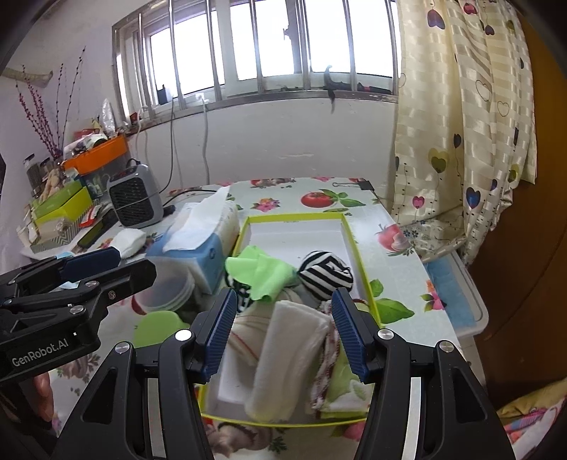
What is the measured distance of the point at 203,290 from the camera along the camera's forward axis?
0.802 ft

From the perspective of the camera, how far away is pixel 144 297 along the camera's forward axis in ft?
0.60

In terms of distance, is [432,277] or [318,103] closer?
[318,103]

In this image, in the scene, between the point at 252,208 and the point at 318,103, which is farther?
the point at 318,103

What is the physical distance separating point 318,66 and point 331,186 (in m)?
0.43

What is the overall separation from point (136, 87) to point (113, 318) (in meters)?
0.89

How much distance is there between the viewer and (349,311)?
9.2 centimetres

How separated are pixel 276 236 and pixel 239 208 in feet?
0.44

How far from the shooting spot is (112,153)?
0.57 m

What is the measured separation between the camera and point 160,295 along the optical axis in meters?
0.18

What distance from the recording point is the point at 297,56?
1.730 feet

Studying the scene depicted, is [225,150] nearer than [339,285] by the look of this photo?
No

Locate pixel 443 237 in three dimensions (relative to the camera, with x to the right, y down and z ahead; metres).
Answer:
(0.486, 0.000, 0.527)

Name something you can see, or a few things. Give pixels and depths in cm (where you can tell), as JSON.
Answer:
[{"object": "green cloth", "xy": [262, 272], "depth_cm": 19.9}, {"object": "curtain", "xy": [461, 142]}, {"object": "rolled black-and-white striped sock", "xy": [326, 276], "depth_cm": 21.3}, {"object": "folded white towel", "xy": [287, 350], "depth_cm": 14.7}, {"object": "yellow-rimmed box", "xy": [349, 241], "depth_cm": 28.4}]

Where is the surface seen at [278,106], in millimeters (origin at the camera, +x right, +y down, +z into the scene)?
(-11, -390, 563)

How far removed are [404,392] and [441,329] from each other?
196 millimetres

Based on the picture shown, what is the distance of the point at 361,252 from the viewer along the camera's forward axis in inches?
11.72

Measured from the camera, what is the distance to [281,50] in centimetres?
52.2
